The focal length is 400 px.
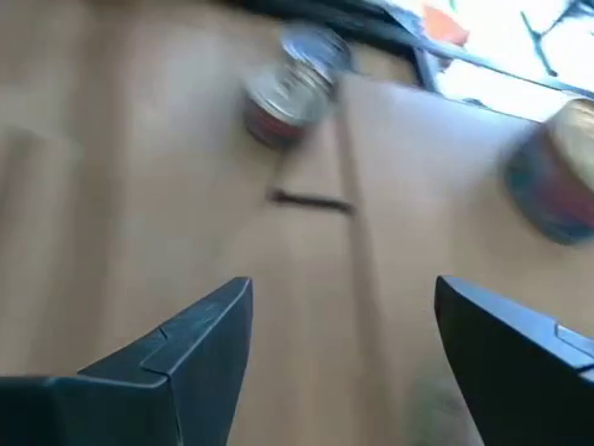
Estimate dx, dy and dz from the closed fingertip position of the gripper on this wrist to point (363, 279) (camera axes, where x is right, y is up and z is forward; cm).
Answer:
(4.3, -3.0, 24.1)

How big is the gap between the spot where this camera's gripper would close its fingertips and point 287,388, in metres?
0.205

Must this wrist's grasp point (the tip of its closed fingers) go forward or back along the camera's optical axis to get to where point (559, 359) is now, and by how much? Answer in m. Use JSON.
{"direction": "back", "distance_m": 0.048}

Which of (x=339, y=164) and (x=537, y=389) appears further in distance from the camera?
(x=339, y=164)

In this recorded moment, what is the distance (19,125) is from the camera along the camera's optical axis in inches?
12.30

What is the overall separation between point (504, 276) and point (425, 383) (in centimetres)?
15.7

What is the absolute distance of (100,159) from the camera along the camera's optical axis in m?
0.321

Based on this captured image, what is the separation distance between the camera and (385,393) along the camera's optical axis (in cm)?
30.8

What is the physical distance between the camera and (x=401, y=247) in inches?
14.98

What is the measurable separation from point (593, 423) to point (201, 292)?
270 millimetres

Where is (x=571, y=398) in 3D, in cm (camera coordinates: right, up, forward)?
(4.1, -2.6, 5.7)

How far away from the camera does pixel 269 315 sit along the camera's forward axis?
307mm

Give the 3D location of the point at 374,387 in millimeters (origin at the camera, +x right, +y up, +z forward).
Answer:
(60, -126, 307)

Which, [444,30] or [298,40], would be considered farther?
[444,30]

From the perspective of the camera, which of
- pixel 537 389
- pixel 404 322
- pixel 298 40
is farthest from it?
pixel 298 40

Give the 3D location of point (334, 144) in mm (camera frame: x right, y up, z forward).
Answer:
(39, 81, 414)

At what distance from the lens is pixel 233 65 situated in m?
0.419

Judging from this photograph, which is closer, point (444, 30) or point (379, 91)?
point (379, 91)

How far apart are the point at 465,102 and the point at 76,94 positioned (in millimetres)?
454

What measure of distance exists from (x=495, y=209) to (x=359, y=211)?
0.179m

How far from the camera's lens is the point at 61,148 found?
1.033 ft

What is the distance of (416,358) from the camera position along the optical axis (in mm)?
331

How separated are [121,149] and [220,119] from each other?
0.094 m

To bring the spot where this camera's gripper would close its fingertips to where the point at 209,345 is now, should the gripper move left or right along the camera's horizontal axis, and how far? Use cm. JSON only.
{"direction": "left", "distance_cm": 3.1}

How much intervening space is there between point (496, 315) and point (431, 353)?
285 millimetres

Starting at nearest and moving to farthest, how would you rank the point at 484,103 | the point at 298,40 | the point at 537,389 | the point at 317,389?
the point at 537,389 < the point at 317,389 < the point at 298,40 < the point at 484,103

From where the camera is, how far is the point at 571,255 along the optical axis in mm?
457
